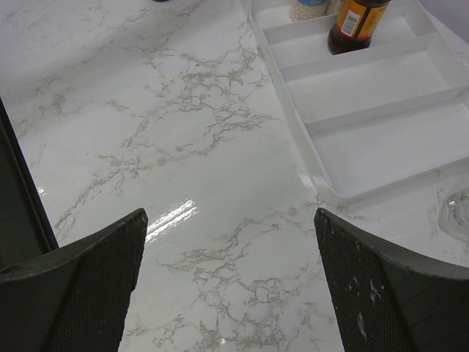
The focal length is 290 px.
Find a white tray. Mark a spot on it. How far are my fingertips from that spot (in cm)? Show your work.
Where the fingertips would meet: pixel (229, 216), depth ~ 14.9 cm
White tray: pixel (377, 114), depth ~ 40.7 cm
Forward = object depth - fingertip depth = 40.7 - 14.9 = 25.8 cm
Right of the fingertips ~ 20.8 cm
Down from the fingertips ~ -11.0 cm
Total distance = sqrt(forward**2 + right**2 + down**2) = sqrt(25.8**2 + 20.8**2 + (-11.0)**2) = 34.9 cm
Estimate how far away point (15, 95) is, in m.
0.453
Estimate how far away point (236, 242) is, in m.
0.364
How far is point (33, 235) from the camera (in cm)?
37.0
